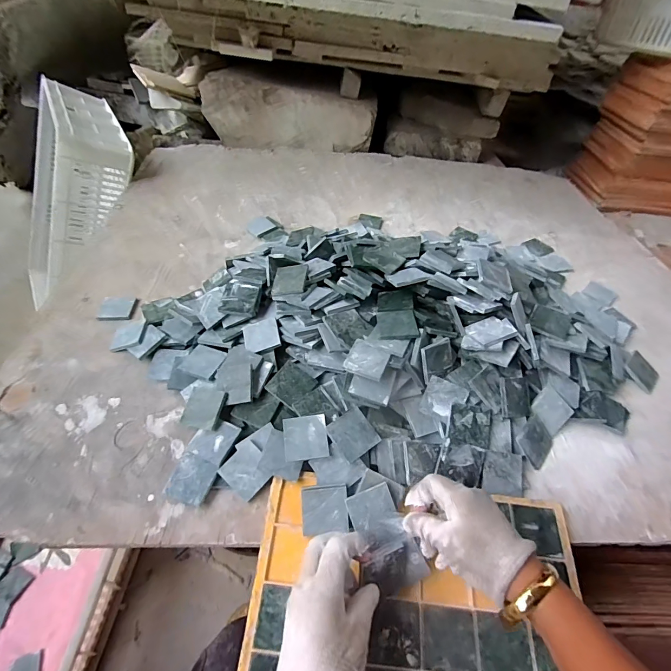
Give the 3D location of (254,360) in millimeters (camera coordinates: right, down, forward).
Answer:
(-105, 33, 497)

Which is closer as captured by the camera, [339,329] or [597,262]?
[339,329]

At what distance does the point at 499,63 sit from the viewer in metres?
0.825

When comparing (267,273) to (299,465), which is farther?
(267,273)

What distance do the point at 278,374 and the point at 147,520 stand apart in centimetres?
21.6

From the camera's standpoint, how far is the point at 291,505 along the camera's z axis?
1.400 feet

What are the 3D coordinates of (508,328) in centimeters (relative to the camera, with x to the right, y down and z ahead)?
(22.0, -0.9, 48.5)

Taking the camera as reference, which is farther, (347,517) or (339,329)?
(339,329)

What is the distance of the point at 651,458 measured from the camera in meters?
0.489

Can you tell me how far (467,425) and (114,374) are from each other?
47.0 centimetres

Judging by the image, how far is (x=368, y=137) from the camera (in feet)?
3.251

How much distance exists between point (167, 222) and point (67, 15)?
710 mm

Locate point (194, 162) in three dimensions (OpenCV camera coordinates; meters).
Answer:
(-0.337, -0.413, 0.914)

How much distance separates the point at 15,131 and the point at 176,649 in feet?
4.407

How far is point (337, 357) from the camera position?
1.662 ft

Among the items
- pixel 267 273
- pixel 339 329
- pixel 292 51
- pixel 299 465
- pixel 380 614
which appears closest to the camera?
pixel 380 614

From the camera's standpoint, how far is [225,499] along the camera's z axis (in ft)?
1.441

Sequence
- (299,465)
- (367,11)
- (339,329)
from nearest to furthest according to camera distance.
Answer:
(299,465) < (339,329) < (367,11)

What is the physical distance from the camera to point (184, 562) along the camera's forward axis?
0.808 metres

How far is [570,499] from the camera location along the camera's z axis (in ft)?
1.478

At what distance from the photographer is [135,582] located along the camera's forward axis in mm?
776

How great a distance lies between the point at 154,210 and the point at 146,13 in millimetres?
428

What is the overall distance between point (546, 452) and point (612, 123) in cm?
91.5
